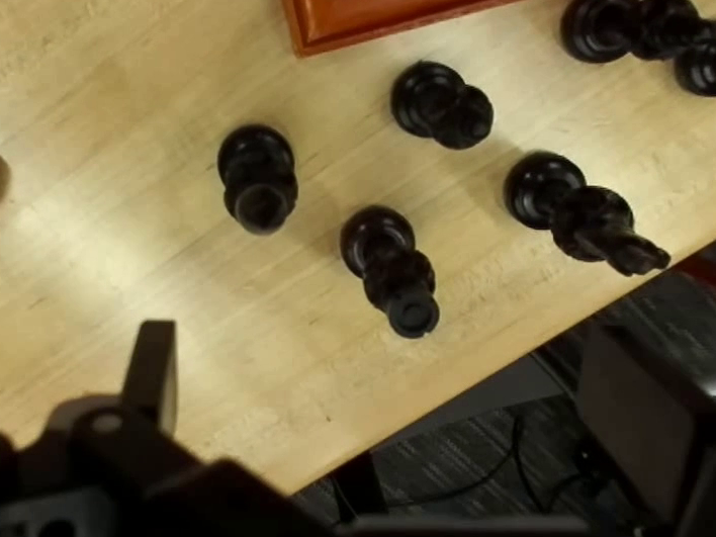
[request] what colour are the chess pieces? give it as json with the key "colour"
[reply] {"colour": "black"}
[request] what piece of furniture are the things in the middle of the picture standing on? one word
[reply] table
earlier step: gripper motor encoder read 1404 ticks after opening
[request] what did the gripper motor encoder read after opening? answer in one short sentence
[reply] it read 1404 ticks.
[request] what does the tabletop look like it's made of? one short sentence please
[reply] it looks like it's made of light wood.
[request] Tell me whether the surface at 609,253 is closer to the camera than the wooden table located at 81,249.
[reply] Yes.
